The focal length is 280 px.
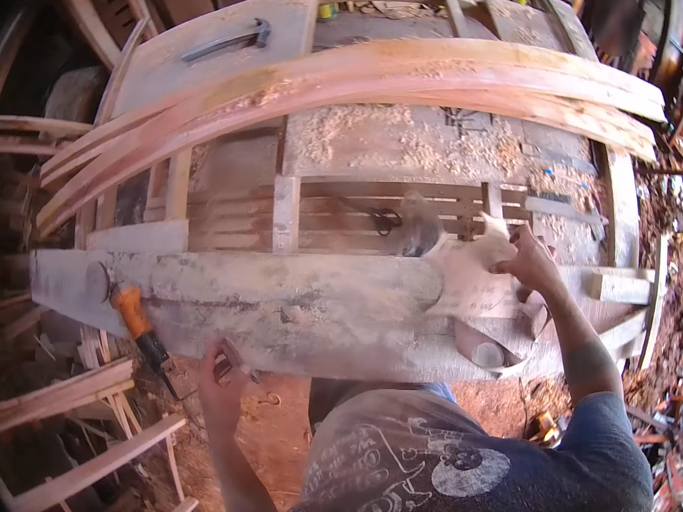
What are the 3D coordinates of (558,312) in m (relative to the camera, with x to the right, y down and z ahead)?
(0.316, 0.081, 0.309)

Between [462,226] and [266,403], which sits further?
[266,403]

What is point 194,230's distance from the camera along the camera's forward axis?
0.887 meters

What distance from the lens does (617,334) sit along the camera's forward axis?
0.376m

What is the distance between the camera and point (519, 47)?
336mm

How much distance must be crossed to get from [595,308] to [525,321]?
0.697ft

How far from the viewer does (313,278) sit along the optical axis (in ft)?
1.562

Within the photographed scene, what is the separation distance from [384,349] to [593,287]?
482mm

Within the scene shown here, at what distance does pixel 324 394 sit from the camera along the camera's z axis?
0.736 metres

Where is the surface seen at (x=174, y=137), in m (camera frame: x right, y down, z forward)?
(-0.332, -0.234, 0.442)

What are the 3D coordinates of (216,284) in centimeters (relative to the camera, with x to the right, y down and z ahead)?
(-23.8, 5.2, 49.1)

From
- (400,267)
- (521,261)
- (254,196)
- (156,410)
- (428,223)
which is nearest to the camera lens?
(521,261)

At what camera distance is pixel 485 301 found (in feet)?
1.447

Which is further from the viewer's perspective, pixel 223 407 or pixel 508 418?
pixel 508 418

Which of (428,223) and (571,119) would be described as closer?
(571,119)

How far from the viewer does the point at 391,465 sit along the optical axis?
222 millimetres

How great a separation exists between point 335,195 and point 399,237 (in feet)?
0.739

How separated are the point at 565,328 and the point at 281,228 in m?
0.524

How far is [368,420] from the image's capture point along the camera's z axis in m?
0.324

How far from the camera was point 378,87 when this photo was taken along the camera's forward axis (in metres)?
0.413

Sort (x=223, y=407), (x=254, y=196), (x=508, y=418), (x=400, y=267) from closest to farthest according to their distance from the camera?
1. (x=223, y=407)
2. (x=400, y=267)
3. (x=254, y=196)
4. (x=508, y=418)

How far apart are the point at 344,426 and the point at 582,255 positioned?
2.015ft

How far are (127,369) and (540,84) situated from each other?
2430 mm
